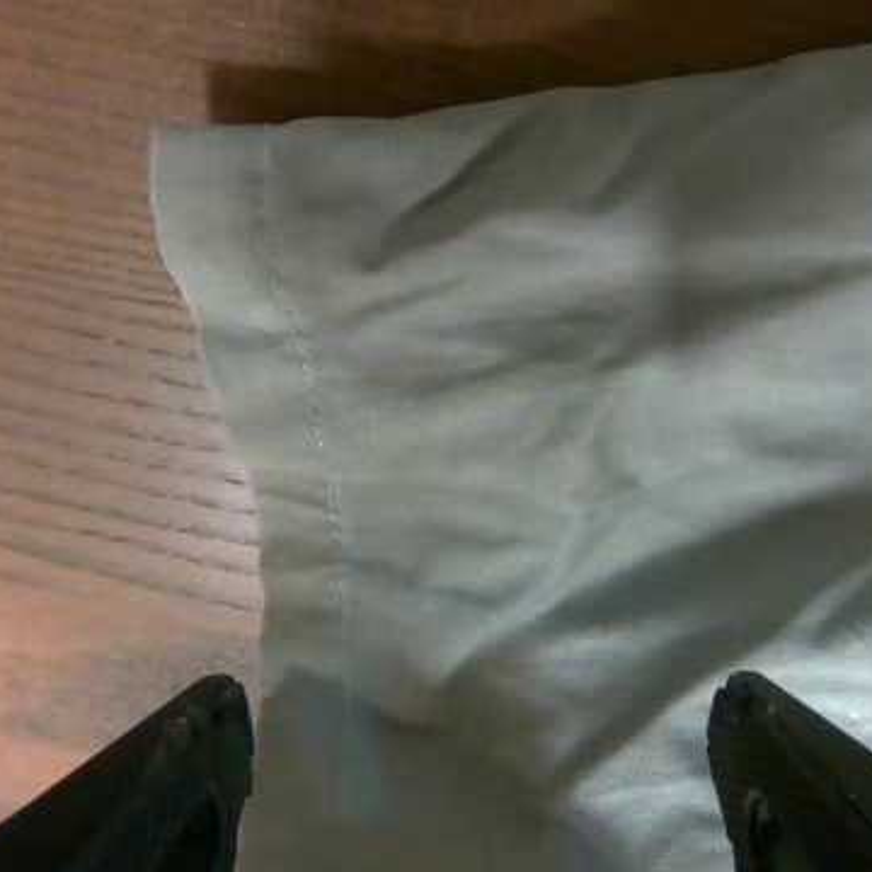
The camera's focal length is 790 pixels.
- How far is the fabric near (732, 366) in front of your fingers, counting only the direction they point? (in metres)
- 0.069m in the pointing direction.
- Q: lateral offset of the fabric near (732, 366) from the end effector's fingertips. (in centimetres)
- 4.8cm right.
